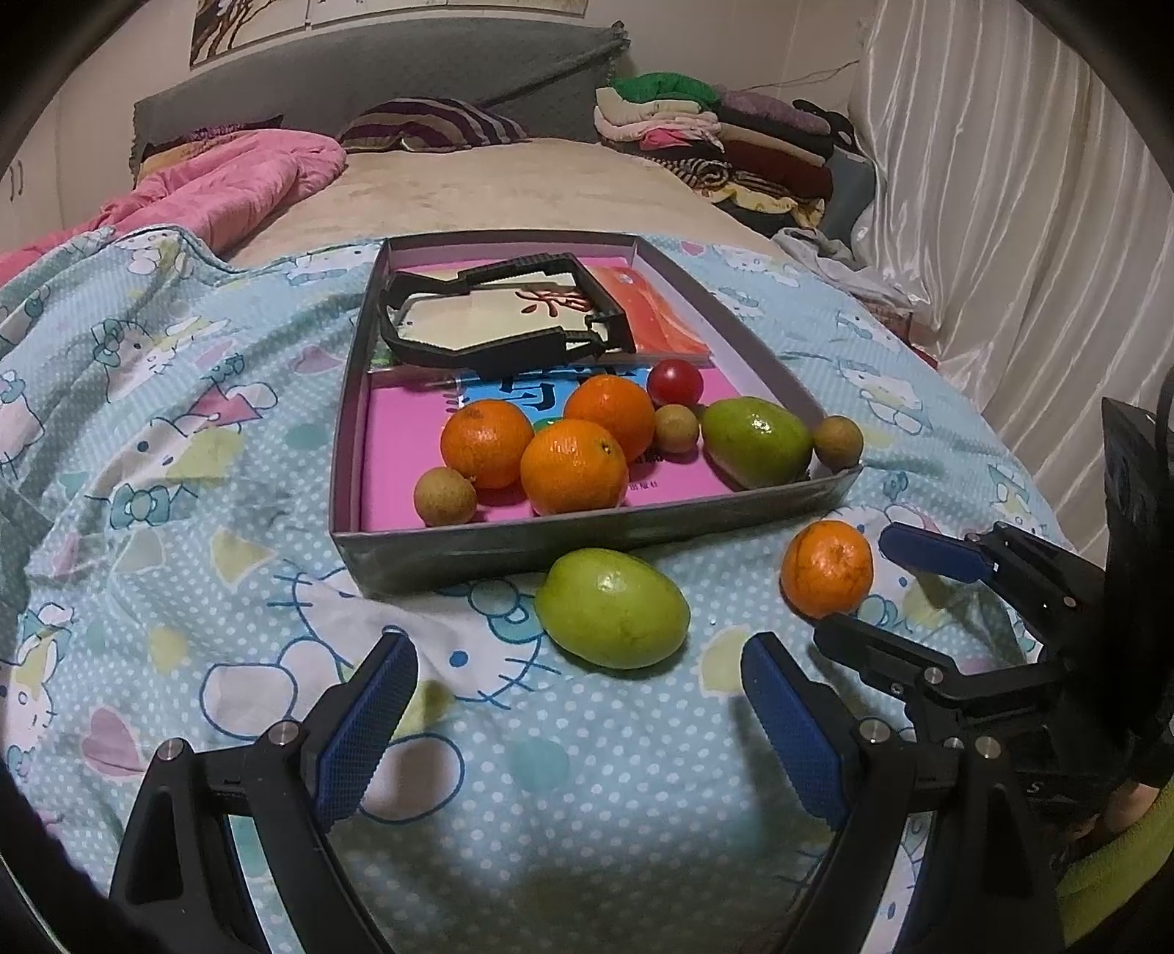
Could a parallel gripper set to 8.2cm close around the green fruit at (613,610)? yes
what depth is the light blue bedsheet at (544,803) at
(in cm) That's 11cm.
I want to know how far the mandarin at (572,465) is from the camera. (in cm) Around 15cm.
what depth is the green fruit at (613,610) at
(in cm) Roughly 13cm from the viewpoint.
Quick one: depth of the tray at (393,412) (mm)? Approximately 205mm.
